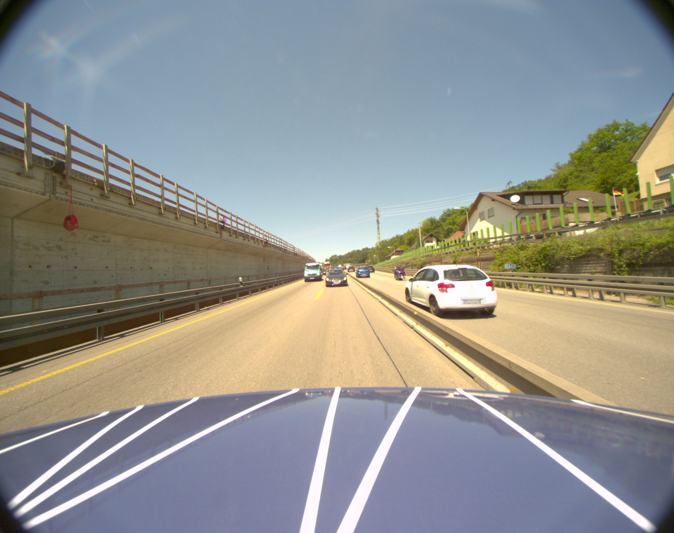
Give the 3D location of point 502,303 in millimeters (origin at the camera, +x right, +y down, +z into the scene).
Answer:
(3425, 718, 4942)

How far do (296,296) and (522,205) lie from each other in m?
32.7

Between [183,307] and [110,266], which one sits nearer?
[183,307]

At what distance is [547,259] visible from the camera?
40.7 feet

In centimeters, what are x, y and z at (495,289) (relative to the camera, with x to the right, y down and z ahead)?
(335, 43, 505)

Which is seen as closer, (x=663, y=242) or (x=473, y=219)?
(x=663, y=242)

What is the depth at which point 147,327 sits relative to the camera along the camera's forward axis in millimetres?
7977

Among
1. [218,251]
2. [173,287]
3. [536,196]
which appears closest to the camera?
[173,287]

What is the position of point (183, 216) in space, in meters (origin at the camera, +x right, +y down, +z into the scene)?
(-8.48, -2.89, 12.96)

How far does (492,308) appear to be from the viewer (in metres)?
4.94

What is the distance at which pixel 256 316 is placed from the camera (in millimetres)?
8601

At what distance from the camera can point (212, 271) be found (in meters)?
17.5

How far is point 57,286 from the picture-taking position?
788cm

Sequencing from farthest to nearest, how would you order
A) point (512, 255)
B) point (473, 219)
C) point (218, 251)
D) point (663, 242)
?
point (473, 219) > point (218, 251) > point (512, 255) > point (663, 242)

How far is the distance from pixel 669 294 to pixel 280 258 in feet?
118

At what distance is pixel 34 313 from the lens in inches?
285

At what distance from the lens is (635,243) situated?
875 centimetres

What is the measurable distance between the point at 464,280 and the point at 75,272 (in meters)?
12.6

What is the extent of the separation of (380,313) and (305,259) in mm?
54421

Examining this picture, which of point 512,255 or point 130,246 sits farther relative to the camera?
point 512,255

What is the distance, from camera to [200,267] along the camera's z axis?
15.9 meters

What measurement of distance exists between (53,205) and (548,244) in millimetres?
21952

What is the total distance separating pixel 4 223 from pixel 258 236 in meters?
18.1
